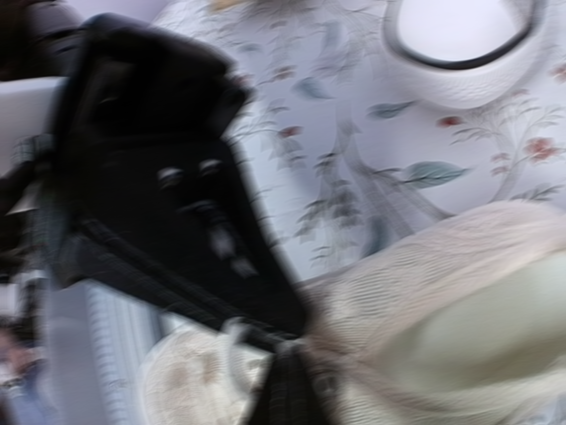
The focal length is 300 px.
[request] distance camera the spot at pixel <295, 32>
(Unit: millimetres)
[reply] About 214 mm from the camera.
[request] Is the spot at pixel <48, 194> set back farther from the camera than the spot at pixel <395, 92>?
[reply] No.
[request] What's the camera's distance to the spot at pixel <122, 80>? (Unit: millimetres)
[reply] I'd estimate 71 mm.
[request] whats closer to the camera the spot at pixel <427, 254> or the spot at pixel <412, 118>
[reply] The spot at pixel <427, 254> is closest.
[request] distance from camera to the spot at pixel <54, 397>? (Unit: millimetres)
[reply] That's 415 mm.
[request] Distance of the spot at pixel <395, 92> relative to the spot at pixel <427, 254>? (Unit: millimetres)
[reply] My estimate is 111 mm.
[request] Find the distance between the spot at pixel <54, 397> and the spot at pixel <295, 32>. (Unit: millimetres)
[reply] It's about 748 mm.
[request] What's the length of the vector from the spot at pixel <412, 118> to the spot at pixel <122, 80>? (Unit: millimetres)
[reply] That's roughly 138 mm.
